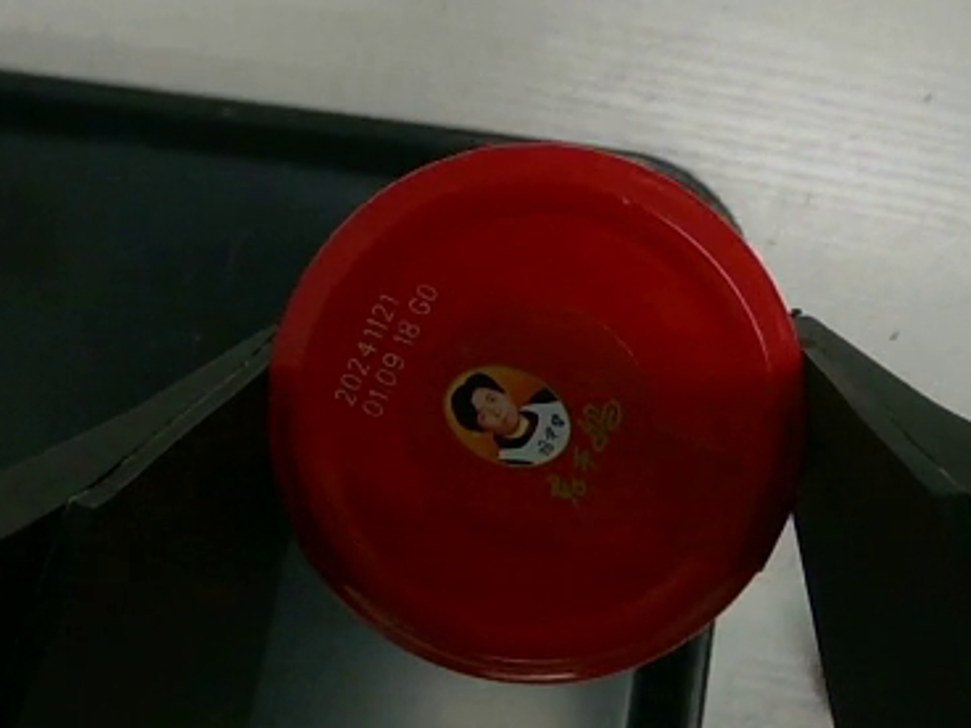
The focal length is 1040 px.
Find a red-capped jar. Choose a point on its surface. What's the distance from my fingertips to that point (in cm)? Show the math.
Where the fingertips would meet: pixel (542, 346), depth ≈ 14.9 cm
Red-capped jar: pixel (539, 360), depth ≈ 12.5 cm
Forward = object depth − fingertip depth = 12.5 − 14.9 = -2.4 cm
Right of the fingertips ≈ 0.0 cm
Down from the fingertips ≈ -0.2 cm
Straight-line distance = √(forward² + right² + down²) = √((-2.4)² + 0.0² + (-0.2)²) = 2.4 cm
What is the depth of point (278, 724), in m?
0.088
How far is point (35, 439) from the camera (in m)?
0.291
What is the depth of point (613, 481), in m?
0.125
